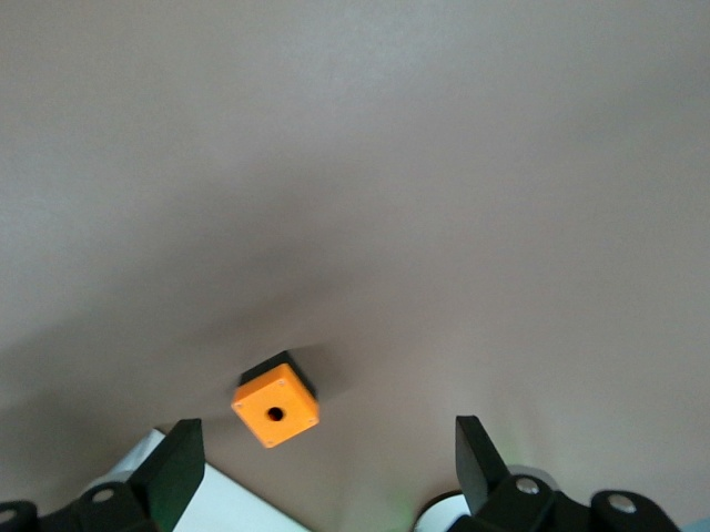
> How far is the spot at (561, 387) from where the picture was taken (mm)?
610 millimetres
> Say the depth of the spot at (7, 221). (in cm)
46.6 centimetres
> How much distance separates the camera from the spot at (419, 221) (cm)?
50.5 centimetres
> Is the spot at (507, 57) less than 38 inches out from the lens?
yes
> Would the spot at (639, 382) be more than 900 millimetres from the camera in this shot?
no
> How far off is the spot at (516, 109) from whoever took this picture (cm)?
47.0 centimetres
